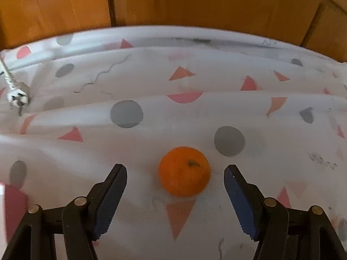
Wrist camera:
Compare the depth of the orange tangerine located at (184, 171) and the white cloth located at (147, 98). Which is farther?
the white cloth
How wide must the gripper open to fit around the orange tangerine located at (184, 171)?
39 millimetres
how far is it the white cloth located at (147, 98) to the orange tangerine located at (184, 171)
76 millimetres
